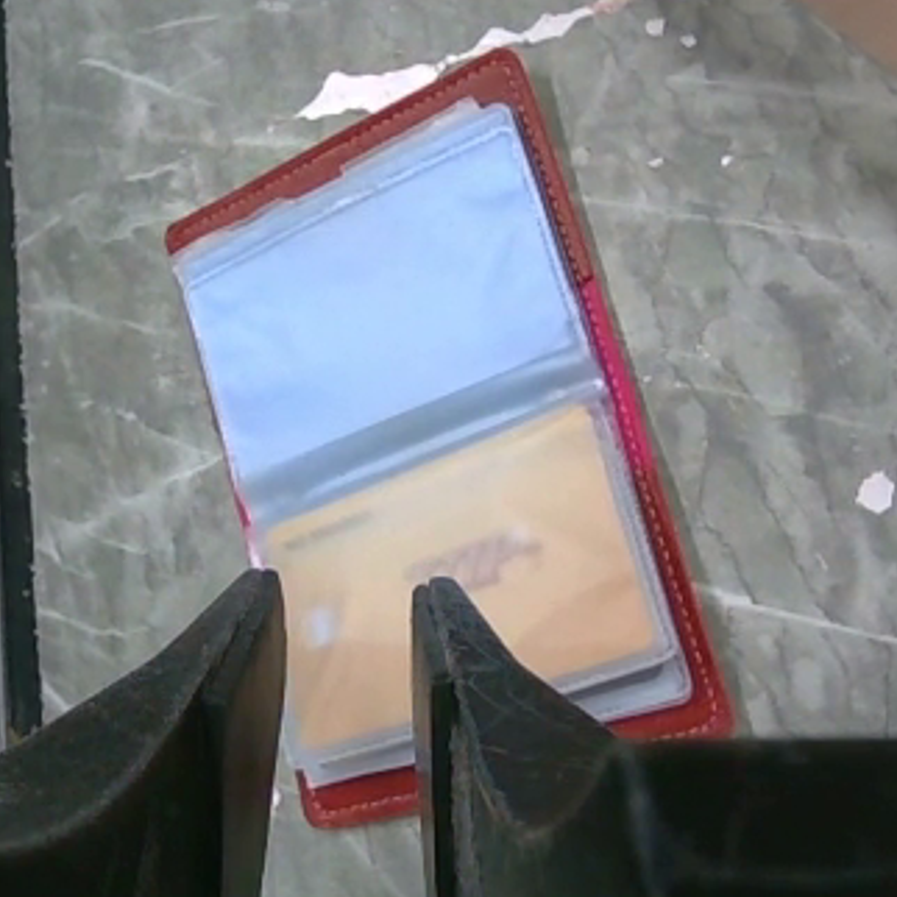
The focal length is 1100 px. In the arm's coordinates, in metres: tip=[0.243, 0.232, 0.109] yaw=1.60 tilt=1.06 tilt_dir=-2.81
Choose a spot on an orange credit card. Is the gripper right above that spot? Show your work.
Orange credit card: pixel (513, 513)
Going straight down, the gripper lands at: (574, 581)
Offset right in the picture: about -0.015 m
Offset up in the picture: about 0.014 m
Picture right, in the arm's axes = (cos(yaw), sin(yaw)) = (cos(1.60), sin(1.60)) = (-0.029, 1.000)
Picture up, in the arm's axes = (-sin(yaw), cos(yaw)) = (-1.000, -0.029)
Move = offset right * picture right + offset up * picture up = -0.015 * (-0.029, 1.000) + 0.014 * (-1.000, -0.029) = (-0.014, -0.015) m
New position = tip + move = (0.243, 0.232) + (-0.014, -0.015) = (0.229, 0.217) m
Distance to move = sqrt((-0.014)^2 + (-0.015)^2) = 0.021 m
Lined up (within 0.02 m)? 0.021 >= 0.02, so no
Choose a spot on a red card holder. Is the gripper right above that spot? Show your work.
Red card holder: pixel (494, 79)
Going straight down, the gripper lands at: (574, 581)
Offset right in the picture: about -0.018 m
Offset up in the picture: about 0.113 m
Picture right, in the arm's axes = (cos(yaw), sin(yaw)) = (cos(1.60), sin(1.60)) = (-0.029, 1.000)
Picture up, in the arm's axes = (-sin(yaw), cos(yaw)) = (-1.000, -0.029)
Move = offset right * picture right + offset up * picture up = -0.018 * (-0.029, 1.000) + 0.113 * (-1.000, -0.029) = (-0.112, -0.021) m
New position = tip + move = (0.243, 0.232) + (-0.112, -0.021) = (0.131, 0.211) m
Distance to move = sqrt((-0.112)^2 + (-0.021)^2) = 0.114 m
Lined up (within 0.02 m)? 0.114 >= 0.02, so no
